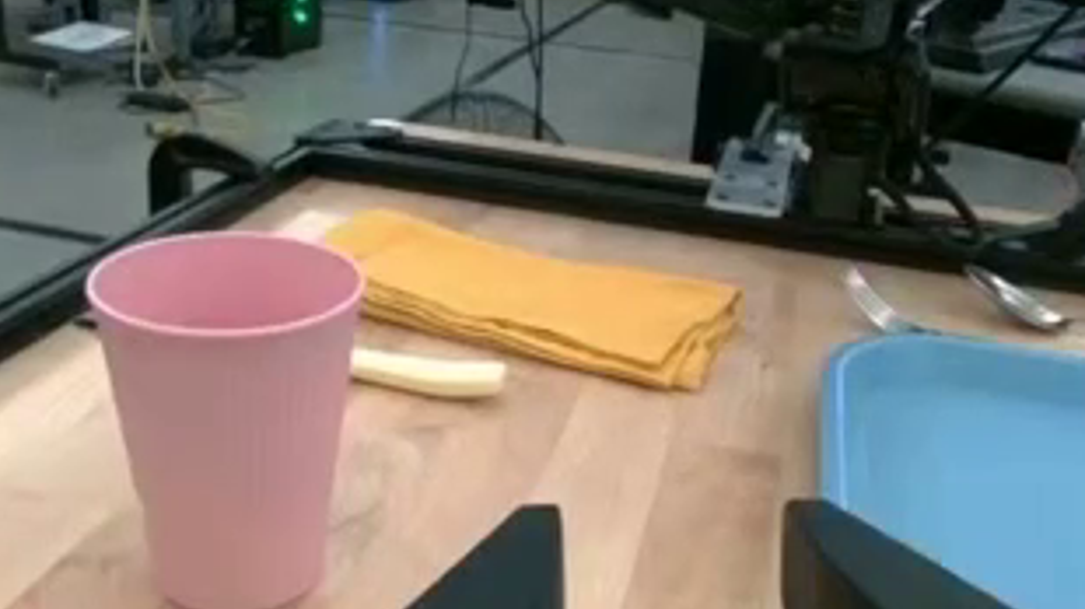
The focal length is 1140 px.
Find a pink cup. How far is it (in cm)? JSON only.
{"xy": [257, 467], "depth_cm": 34.4}
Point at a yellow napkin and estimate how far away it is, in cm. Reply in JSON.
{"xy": [614, 323], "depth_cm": 58.8}
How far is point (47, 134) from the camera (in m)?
3.531
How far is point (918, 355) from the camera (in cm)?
55.9
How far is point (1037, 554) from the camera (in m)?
0.435
